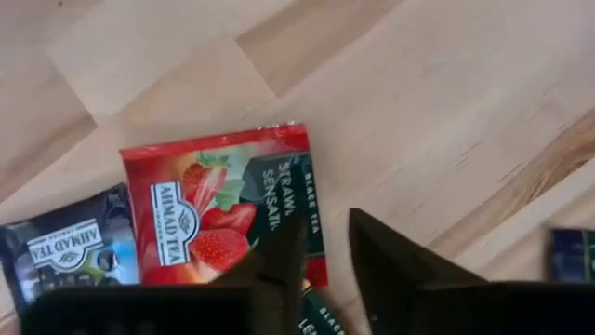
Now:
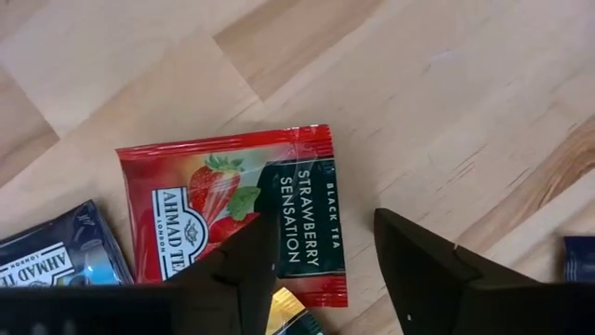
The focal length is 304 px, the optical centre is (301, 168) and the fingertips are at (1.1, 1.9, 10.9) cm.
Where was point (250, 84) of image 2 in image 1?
[268, 82]
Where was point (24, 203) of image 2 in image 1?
[64, 183]
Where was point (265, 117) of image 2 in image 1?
[278, 112]
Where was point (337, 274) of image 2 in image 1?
[318, 256]
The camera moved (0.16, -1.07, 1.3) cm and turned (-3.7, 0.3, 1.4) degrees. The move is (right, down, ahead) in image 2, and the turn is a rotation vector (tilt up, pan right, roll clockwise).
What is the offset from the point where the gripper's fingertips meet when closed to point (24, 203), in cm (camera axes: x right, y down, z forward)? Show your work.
Match in image 1: (64, 183)
Lens distortion: small
Without the rotation = (64, 183) rotated by (3.7, -0.3, -1.4) degrees = (62, 169)
Disparity in x = 62 - 24 = 38 px
Pixels from centre = 62 - 301 = -239 px
Depth = (focal length * move right - pixels from centre * move ahead) / disparity = (304 * 0.16 - (-239) * 1.3) / 38 = (48.64 - (-310.7)) / 38 = 359.34 / 38 = 9.5 cm
Right of the camera ~ -8.8 cm
Down from the camera ~ 1.1 cm
From the fingertips = (right, down, depth) - fingertips = (-8.8, 1.1, 9.5) - (1.1, 1.9, 10.9) = (-9.9, -0.8, -1.4) cm
Between the fingers? no
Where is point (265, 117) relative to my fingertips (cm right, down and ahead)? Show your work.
Match in image 1: (278, 112)
Lens distortion: small
Without the rotation = (278, 112) rotated by (3.7, -0.3, -1.4) degrees = (274, 92)
Disparity in y = 92 - 117 = -25 px
Pixels from centre = 92 - 168 = -76 px
Depth = (focal length * move down - pixels from centre * move ahead) / disparity = (304 * (-1.07) - (-76) * 1.3) / (-25) = (-325.28 - (-98.8)) / (-25) = -226.48 / (-25) = 9.1 cm
Right of the camera = (x - centre x) * depth / focal length = (265 - 301) * 9.1 / 304 = -1.1 cm
Down from the camera = (y - centre y) * depth / focal length = (117 - 168) * 9.1 / 304 = -1.5 cm
From the fingertips = (right, down, depth) - fingertips = (-1.1, -1.5, 9.1) - (1.1, 1.9, 10.9) = (-2.2, -3.4, -1.8) cm
Between the fingers? no
